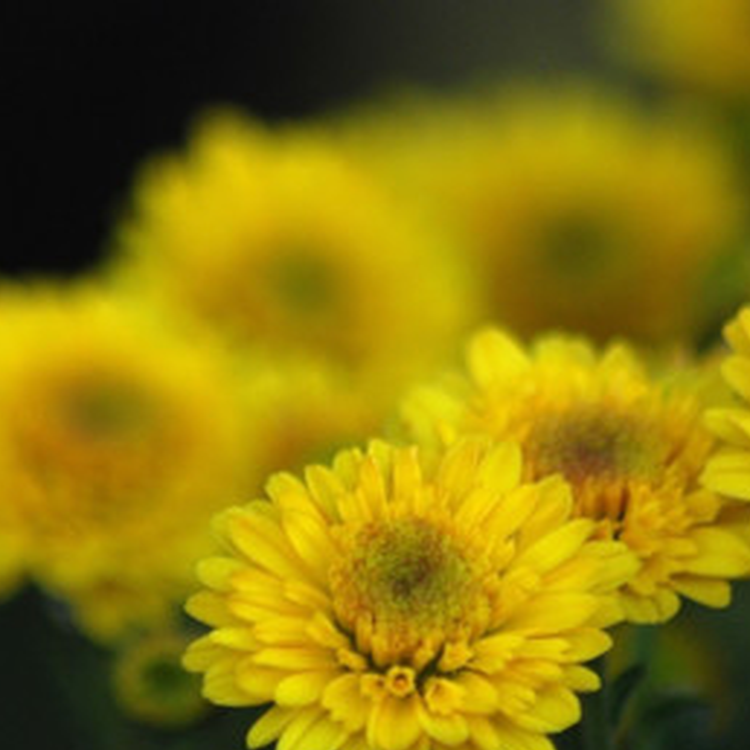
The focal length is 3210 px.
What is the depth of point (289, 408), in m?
0.434
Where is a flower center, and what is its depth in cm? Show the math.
Location: (405, 591)
Opposite edges: (350, 545), (460, 635)
Span in the image = sqrt((460 - 350)^2 + (635 - 545)^2) = 142 px
Actual span: about 1.4 cm
Distance from the camera = focal length * actual span / span in the image = 3210 * 1.4 / 142 = 31.6 cm
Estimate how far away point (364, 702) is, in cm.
31.7
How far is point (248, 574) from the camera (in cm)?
31.9
